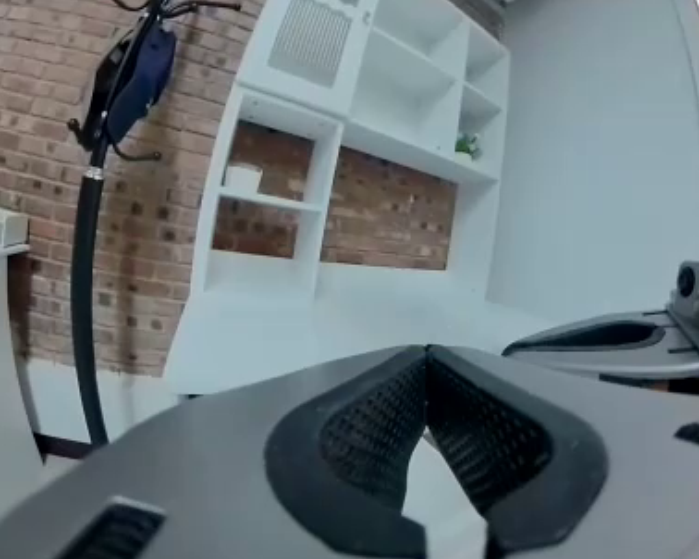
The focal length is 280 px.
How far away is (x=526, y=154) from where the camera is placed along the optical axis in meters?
1.147

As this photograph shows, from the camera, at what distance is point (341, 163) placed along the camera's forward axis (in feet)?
3.384

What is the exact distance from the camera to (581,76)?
0.805 meters

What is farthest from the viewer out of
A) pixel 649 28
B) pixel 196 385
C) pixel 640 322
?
pixel 649 28

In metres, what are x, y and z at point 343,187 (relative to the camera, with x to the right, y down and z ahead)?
(-0.034, -0.350, 1.061)

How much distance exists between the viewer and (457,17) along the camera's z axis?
0.753 meters

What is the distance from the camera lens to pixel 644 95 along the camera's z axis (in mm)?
571

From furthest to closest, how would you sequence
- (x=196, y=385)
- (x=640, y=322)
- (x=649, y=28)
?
(x=649, y=28), (x=196, y=385), (x=640, y=322)

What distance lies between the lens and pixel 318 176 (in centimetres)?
78.8

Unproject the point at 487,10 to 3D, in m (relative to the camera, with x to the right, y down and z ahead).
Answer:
(0.786, -1.684, 1.098)

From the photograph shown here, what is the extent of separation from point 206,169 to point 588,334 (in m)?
1.032

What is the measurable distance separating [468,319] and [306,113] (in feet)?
2.453

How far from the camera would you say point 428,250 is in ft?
4.237

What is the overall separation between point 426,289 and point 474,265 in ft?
0.764

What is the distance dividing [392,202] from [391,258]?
9.57 inches

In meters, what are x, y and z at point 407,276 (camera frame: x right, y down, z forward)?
(0.242, -0.007, 1.179)

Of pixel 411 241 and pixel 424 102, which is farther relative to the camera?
pixel 411 241

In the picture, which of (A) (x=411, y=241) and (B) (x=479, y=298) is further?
(A) (x=411, y=241)

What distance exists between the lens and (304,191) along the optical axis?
100.2cm

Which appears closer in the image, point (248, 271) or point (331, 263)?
point (248, 271)

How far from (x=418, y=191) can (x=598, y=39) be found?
123.5 centimetres

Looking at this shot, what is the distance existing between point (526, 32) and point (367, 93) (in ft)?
4.027

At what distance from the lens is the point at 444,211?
128.2 centimetres
